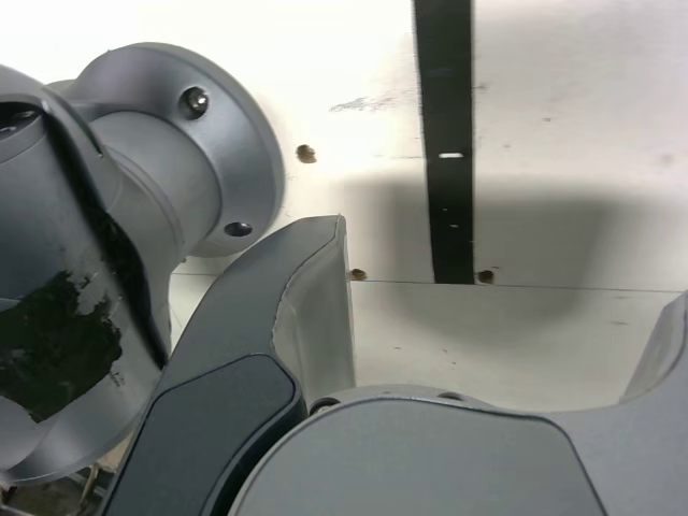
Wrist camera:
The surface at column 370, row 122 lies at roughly 17 cm from the camera.
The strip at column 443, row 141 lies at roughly 17 cm from the camera.
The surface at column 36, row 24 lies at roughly 18 cm from the camera.
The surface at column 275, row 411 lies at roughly 6 cm from the camera.
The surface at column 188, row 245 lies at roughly 17 cm from the camera.
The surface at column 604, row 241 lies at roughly 18 cm from the camera.
